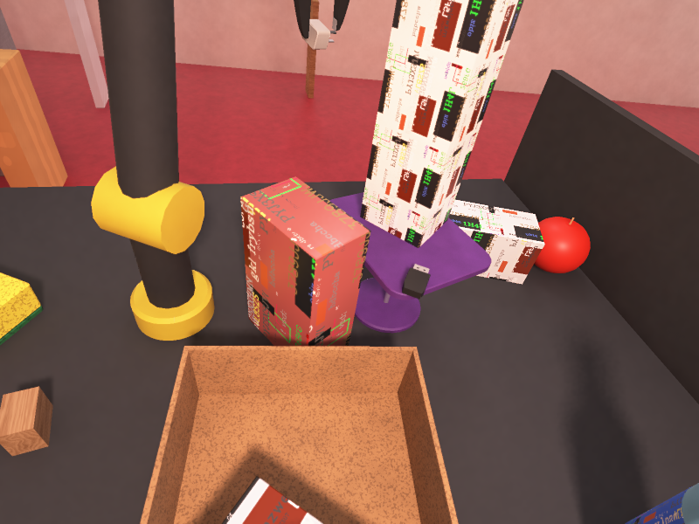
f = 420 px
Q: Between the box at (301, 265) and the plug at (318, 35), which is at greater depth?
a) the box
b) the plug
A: b)
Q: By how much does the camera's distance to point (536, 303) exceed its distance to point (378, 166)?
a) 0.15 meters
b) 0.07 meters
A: a)
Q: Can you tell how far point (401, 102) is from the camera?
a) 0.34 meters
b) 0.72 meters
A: a)
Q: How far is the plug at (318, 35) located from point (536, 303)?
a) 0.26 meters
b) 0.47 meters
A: b)
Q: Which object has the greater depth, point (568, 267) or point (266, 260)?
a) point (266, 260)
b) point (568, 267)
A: b)
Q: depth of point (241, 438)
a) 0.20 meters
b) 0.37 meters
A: b)
